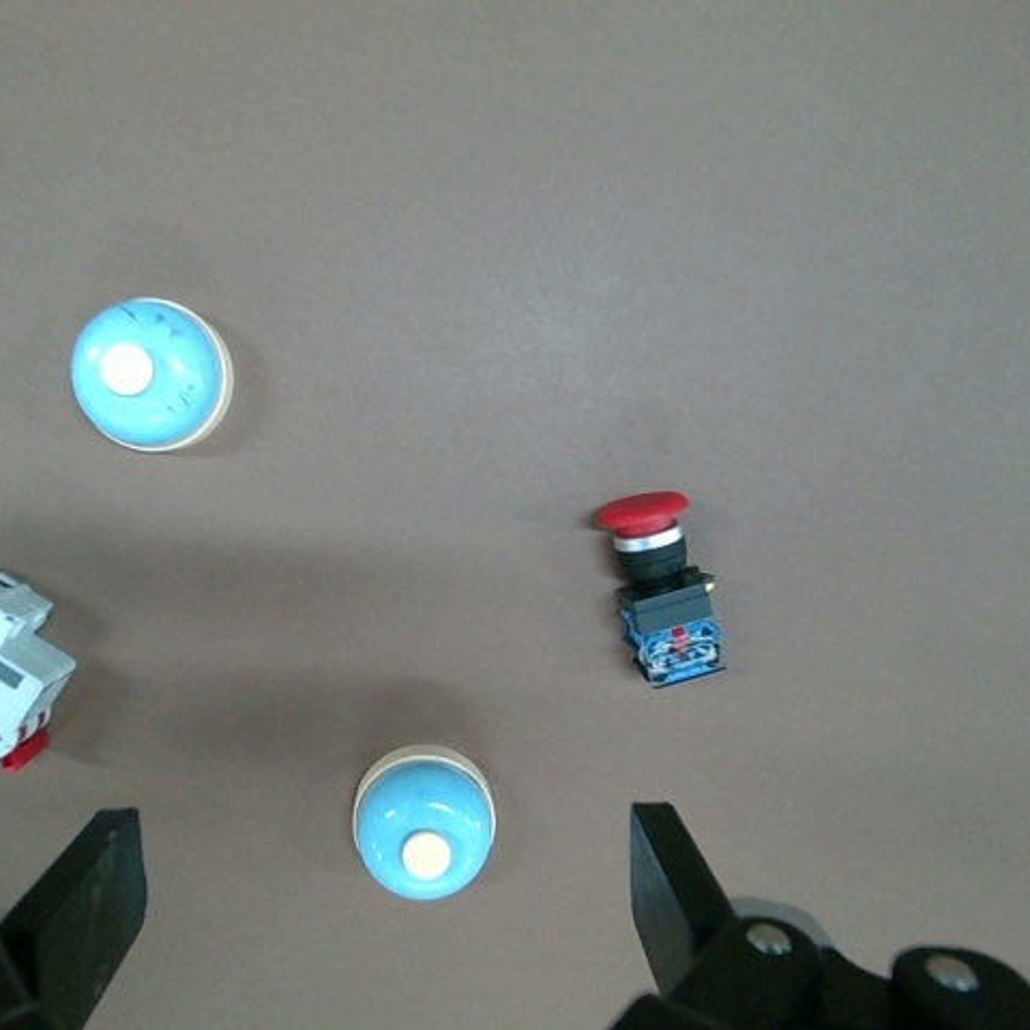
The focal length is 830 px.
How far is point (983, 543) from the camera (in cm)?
37.7
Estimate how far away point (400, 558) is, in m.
0.370
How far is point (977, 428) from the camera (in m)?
0.371
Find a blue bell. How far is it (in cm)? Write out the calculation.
Pixel: (423, 820)
Endpoints: (423, 747), (423, 900)
Span in pixels = 900 - 747 = 153 px
Actual span ~ 6.2 cm
Distance from the camera = focal length * actual span / span in pixels = 830 * 6.2 / 153 = 33.6 cm
